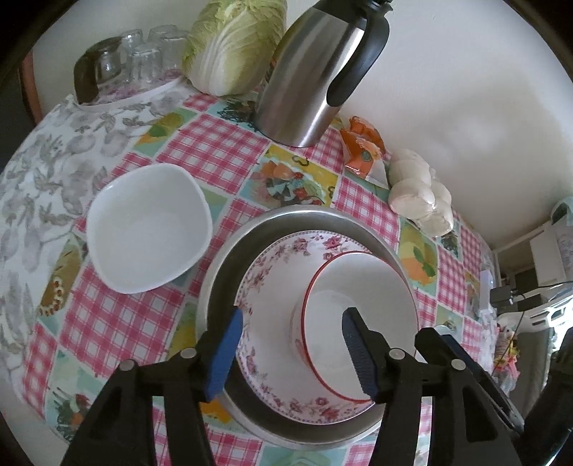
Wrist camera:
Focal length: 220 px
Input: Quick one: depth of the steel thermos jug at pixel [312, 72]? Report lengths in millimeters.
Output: 202 mm.
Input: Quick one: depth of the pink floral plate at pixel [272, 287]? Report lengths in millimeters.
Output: 193 mm.
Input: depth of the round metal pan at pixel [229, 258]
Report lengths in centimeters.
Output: 16.6 cm.
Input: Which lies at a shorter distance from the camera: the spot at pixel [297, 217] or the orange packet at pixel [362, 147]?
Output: The spot at pixel [297, 217].
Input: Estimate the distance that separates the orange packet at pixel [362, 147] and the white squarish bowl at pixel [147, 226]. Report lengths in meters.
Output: 0.318 m.
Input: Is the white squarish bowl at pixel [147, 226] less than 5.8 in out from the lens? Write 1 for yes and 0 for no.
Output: 0
